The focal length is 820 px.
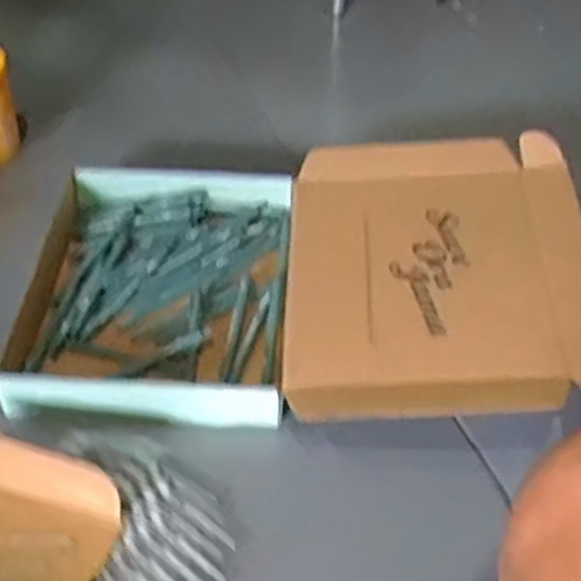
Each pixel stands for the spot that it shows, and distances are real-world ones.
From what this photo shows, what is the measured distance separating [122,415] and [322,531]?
20.8cm

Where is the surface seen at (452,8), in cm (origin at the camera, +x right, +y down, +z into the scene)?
(27.0, -47.0, 135.7)

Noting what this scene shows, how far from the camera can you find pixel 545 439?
0.677 m

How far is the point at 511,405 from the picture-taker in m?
0.708

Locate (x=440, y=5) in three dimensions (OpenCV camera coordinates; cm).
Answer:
(25.9, -49.1, 140.4)

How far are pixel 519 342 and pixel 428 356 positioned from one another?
0.271 ft

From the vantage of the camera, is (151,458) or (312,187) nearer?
(151,458)

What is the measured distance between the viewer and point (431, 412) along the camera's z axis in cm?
71.6

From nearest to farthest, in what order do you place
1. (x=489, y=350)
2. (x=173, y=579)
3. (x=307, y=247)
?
(x=173, y=579), (x=489, y=350), (x=307, y=247)

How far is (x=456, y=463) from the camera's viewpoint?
718mm

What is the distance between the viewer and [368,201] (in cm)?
87.7

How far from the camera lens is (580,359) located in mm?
700

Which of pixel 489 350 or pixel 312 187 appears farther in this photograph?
pixel 312 187

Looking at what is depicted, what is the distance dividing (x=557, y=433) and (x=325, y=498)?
202mm

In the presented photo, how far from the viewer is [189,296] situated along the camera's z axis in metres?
0.833

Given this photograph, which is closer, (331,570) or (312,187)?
(331,570)

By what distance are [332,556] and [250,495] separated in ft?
0.284

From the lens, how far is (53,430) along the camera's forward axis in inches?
29.93

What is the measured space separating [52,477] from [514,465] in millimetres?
389

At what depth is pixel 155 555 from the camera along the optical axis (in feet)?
2.197

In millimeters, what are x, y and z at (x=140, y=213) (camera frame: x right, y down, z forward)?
(-165, -85, 914)

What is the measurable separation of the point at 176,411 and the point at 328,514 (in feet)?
0.547

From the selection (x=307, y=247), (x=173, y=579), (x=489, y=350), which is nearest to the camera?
(x=173, y=579)
